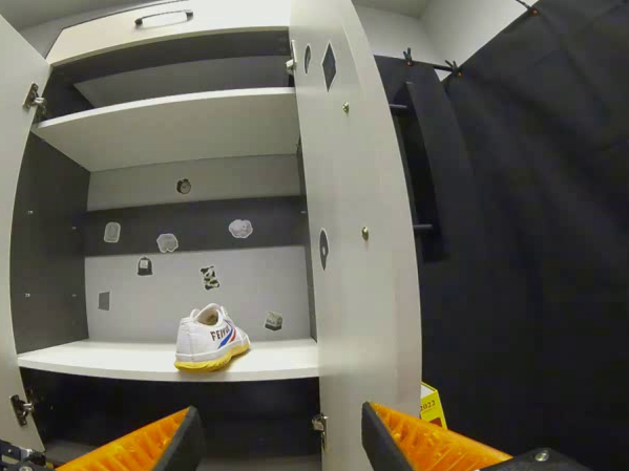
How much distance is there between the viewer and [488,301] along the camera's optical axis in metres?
0.854

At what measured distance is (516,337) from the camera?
30.10 inches

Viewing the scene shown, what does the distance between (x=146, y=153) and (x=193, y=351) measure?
0.514 m

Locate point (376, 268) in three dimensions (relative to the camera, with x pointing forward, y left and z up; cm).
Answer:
(18.1, -3.4, -2.0)

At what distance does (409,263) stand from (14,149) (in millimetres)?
594

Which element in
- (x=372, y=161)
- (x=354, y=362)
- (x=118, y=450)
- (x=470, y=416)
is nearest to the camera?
(x=118, y=450)

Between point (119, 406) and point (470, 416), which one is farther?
point (470, 416)

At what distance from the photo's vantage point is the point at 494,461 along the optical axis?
75mm

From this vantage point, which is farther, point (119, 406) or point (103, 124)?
point (119, 406)

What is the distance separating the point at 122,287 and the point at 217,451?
1.473 feet

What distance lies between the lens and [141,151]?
63.4 centimetres

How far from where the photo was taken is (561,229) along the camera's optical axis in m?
0.683

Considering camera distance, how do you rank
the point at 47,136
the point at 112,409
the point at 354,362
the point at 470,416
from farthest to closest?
the point at 470,416, the point at 112,409, the point at 47,136, the point at 354,362

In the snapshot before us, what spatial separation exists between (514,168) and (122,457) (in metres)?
1.048

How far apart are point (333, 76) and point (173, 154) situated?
556mm

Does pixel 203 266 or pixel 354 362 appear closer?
pixel 354 362

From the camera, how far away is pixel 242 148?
2.334 feet

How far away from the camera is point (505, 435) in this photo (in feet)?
2.223

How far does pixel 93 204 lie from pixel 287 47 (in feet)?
1.956

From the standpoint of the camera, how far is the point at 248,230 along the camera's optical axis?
72.6 centimetres

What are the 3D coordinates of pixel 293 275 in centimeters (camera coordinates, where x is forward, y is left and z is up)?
(71.9, 4.5, -9.8)

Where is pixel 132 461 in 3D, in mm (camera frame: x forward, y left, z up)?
(80, 62, -91)

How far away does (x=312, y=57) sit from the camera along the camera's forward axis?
0.313m
